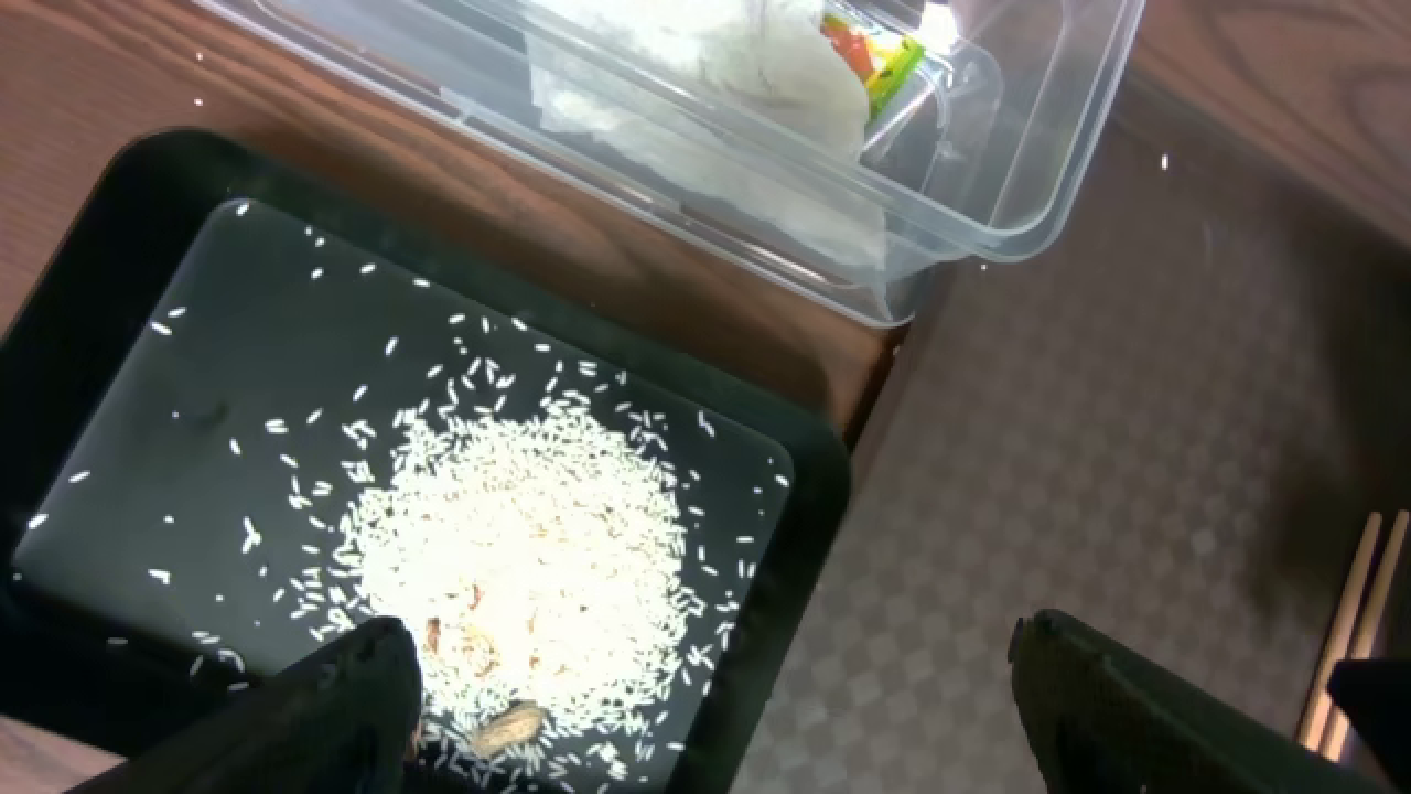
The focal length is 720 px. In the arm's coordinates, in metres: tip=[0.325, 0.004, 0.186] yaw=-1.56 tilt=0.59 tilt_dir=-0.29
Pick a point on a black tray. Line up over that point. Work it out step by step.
Black tray: pixel (153, 243)
Where the gripper would land: (611, 533)
Error right in the picture ≈ -0.166 m
Error up in the picture ≈ 0.104 m
Picture right, in the arm's axes = (cos(yaw), sin(yaw)) = (cos(-1.56), sin(-1.56)) = (0.011, -1.000)
Picture up, in the arm's axes = (-sin(yaw), cos(yaw)) = (1.000, 0.011)
Move = error right × picture right + error up × picture up = -0.166 × (0.011, -1.000) + 0.104 × (1.000, 0.011) = (0.102, 0.167) m
Target = tip + move = (0.325, 0.004) + (0.102, 0.167) = (0.427, 0.171) m
Length of the move = √(0.102² + 0.167²) = 0.196 m
Lined up before moving (within 0.02 m)? 0.196 ≥ 0.02, so no
